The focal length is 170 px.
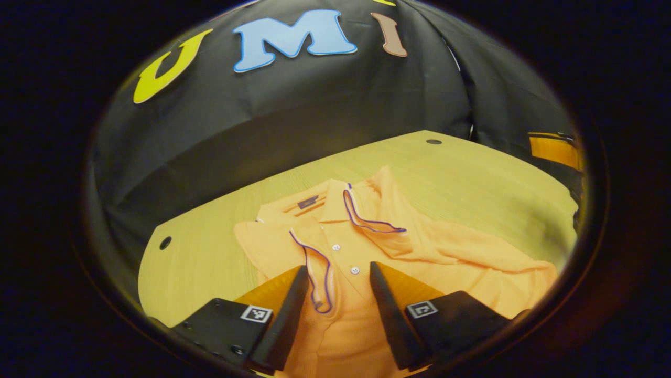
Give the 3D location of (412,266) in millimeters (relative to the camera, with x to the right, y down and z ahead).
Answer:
(89, 96, 159)

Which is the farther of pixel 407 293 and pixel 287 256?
pixel 287 256

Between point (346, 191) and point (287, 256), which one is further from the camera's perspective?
point (346, 191)

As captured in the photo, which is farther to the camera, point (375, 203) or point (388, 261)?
point (375, 203)

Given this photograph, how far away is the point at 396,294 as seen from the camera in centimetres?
8.5

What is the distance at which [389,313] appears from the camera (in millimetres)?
71

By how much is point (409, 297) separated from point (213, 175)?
55.3cm

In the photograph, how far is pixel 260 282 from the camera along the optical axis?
0.170 m

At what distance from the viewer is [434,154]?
405 mm

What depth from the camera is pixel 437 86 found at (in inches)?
19.66

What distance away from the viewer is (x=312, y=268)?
0.552 ft

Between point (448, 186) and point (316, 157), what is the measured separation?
384 millimetres

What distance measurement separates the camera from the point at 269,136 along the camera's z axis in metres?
0.426

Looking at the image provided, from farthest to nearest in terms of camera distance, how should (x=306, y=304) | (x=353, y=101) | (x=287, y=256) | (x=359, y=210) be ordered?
(x=353, y=101) → (x=359, y=210) → (x=287, y=256) → (x=306, y=304)

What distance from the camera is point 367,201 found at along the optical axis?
0.852 feet

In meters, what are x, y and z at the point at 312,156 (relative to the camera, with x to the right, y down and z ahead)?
(-0.069, -0.128, 0.506)

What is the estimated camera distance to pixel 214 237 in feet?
0.887

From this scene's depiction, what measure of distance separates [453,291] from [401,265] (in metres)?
0.076

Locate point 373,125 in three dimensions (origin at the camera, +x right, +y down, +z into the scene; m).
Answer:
(0.132, -0.260, 0.520)

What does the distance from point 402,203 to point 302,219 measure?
161 mm

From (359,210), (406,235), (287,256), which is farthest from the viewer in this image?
(359,210)

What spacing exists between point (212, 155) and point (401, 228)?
511mm

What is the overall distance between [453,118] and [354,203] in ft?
2.674
